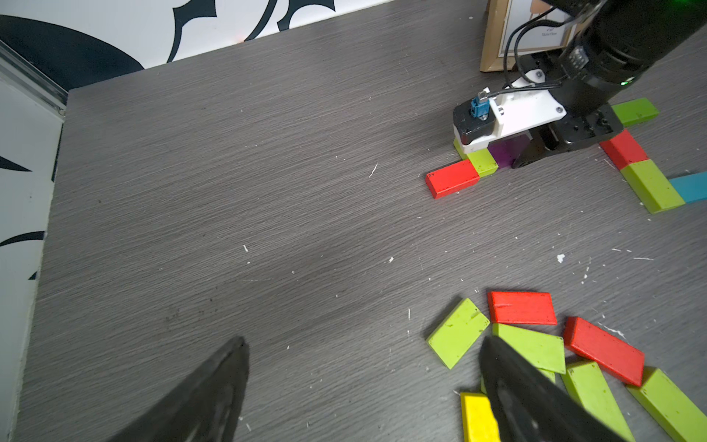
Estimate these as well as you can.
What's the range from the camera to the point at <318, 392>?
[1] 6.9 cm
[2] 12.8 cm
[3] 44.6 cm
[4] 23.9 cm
[4] 23.9 cm
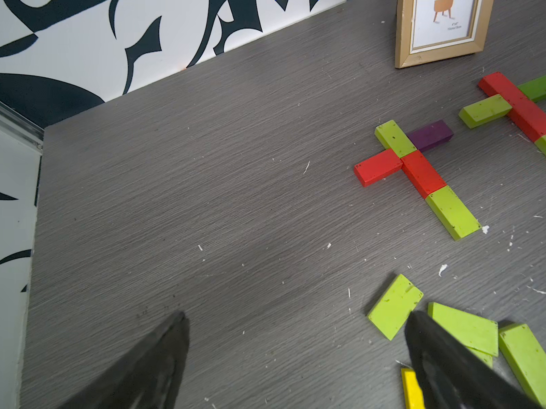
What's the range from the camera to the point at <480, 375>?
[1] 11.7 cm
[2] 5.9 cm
[2] 5.9 cm
